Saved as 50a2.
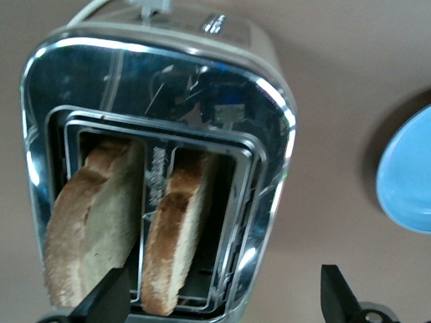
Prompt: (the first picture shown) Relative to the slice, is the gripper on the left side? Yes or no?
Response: No

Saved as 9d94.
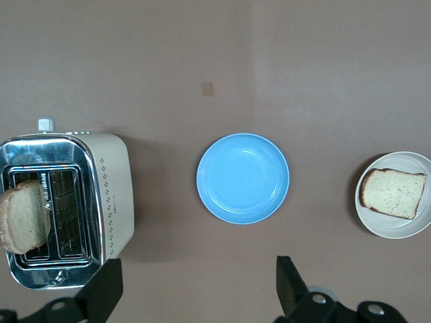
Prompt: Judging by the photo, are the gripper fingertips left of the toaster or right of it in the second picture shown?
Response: Right

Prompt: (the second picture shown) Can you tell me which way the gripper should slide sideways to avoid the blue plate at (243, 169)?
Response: Left

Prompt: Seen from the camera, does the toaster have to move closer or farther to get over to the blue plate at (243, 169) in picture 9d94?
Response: Farther

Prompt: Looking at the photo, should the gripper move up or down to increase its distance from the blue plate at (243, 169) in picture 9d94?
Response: Down

